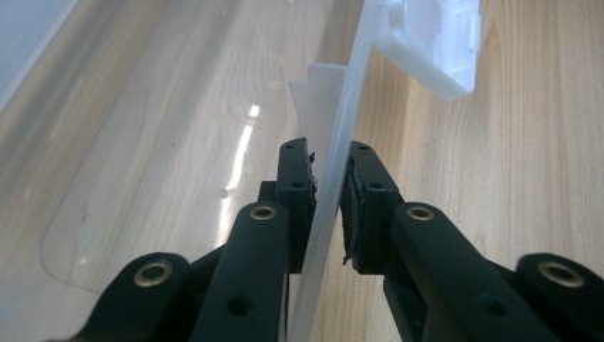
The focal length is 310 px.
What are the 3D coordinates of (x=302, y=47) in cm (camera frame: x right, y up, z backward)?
(0.2, 8.8, -22.1)

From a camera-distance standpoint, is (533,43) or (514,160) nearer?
(514,160)

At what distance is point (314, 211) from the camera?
0.089 meters

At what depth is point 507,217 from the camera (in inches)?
6.34

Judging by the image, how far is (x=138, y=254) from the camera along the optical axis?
178 millimetres

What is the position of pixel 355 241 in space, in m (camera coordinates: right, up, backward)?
(0.015, -0.019, -0.084)

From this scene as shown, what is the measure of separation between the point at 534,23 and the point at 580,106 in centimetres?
6.7

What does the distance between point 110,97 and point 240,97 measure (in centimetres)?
9.9

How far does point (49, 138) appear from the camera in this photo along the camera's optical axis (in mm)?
215

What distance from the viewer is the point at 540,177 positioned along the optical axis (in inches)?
6.56

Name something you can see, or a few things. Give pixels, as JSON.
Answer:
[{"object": "white latch", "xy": [433, 43]}]

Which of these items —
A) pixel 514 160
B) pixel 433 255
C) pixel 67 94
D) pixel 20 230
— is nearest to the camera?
pixel 433 255

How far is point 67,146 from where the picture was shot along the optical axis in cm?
21.2

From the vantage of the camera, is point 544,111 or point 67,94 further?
point 67,94

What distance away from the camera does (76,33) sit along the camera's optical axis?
24.6 cm

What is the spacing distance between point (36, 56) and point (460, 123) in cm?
30.4

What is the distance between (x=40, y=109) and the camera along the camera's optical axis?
22.5cm

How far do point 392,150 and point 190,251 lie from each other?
0.131 metres
